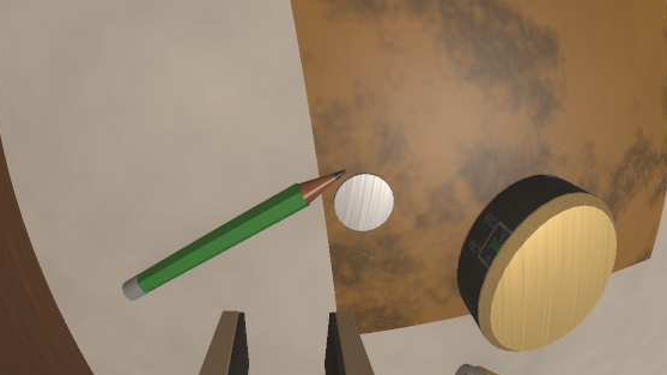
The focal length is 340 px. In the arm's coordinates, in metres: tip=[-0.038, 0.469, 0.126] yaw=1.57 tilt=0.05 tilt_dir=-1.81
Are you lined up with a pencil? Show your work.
Pencil: pixel (229, 234)
Going straight down, the gripper lands at: (293, 243)
Error right in the image ~ -0.027 m
Error up in the image ~ 0.008 m
Image right, in the arm's axes = (cos(yaw), sin(yaw)) = (cos(1.57), sin(1.57)) = (0.001, 1.000)
Image up, in the arm's axes = (-sin(yaw), cos(yaw)) = (-1.000, 0.001)
Move = error right * image right + error up * image up = -0.027 * (0.001, 1.000) + 0.008 * (-1.000, 0.001) = (-0.008, -0.027) m
Goal = tip + move = (-0.038, 0.469) + (-0.008, -0.027) = (-0.046, 0.442) m
Distance to move = sqrt((-0.008)**2 + (-0.027)**2) = 0.028 m
Lined up (within 0.02 m)? 0.028 >= 0.02, so no
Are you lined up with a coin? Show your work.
Coin: pixel (362, 201)
Going straight down, the gripper lands at: (293, 243)
Error right in the image ~ 0.029 m
Error up in the image ~ 0.021 m
Image right, in the arm's axes = (cos(yaw), sin(yaw)) = (cos(1.57), sin(1.57)) = (0.001, 1.000)
Image up, in the arm's axes = (-sin(yaw), cos(yaw)) = (-1.000, 0.001)
Move = error right * image right + error up * image up = 0.029 * (0.001, 1.000) + 0.021 * (-1.000, 0.001) = (-0.021, 0.029) m
Goal = tip + move = (-0.038, 0.469) + (-0.021, 0.029) = (-0.059, 0.498) m
Distance to move = sqrt((-0.021)**2 + 0.029**2) = 0.036 m
Lined up (within 0.02 m)? 0.036 >= 0.02, so no
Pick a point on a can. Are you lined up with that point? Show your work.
Can: pixel (535, 262)
Going straight down, the gripper lands at: (293, 243)
Error right in the image ~ 0.099 m
Error up in the image ~ 0.010 m (measured in the arm's xy plane; from this camera angle, the point appears below the landing spot)
Image right, in the arm's axes = (cos(yaw), sin(yaw)) = (cos(1.57), sin(1.57)) = (0.001, 1.000)
Image up, in the arm's axes = (-sin(yaw), cos(yaw)) = (-1.000, 0.001)
Move = error right * image right + error up * image up = 0.099 * (0.001, 1.000) + 0.010 * (-1.000, 0.001) = (-0.010, 0.099) m
Goal = tip + move = (-0.038, 0.469) + (-0.010, 0.099) = (-0.048, 0.568) m
Distance to move = sqrt((-0.010)**2 + 0.099**2) = 0.100 m
Lined up (within 0.02 m)? 0.100 >= 0.02, so no
